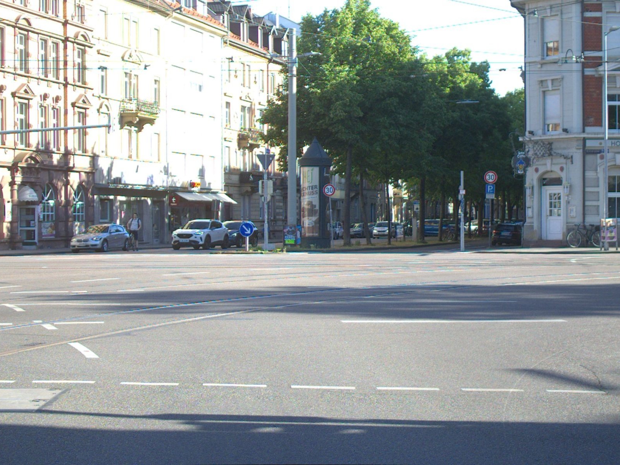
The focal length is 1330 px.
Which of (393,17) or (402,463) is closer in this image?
(402,463)

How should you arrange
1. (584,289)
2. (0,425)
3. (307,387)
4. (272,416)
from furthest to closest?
(584,289)
(307,387)
(272,416)
(0,425)

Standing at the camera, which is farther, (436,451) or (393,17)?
(393,17)

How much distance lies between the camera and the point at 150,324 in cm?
1619

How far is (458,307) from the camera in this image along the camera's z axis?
760 inches

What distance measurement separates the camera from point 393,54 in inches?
2690

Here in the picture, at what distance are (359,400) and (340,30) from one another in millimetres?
59108

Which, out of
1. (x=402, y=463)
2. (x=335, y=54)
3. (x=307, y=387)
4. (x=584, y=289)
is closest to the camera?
(x=402, y=463)

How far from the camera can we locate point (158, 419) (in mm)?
9193

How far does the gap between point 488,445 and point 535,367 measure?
408cm

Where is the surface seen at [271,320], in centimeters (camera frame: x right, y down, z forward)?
(-50, 112, 1708)

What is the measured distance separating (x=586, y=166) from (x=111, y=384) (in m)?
49.2

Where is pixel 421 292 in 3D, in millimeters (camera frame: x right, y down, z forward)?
(1878, 1006, 22525)

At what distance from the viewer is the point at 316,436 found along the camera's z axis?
865cm

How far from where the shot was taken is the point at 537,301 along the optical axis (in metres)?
20.6

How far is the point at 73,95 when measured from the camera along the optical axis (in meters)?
72.3

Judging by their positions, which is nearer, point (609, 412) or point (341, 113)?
point (609, 412)

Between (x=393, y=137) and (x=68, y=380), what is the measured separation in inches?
2285

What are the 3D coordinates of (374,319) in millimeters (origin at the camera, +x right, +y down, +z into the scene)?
(854, 1135, 17486)

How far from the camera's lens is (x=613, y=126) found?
57662mm

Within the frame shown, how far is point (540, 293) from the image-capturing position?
22463mm

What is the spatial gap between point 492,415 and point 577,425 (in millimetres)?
652

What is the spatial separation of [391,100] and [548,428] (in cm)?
6072
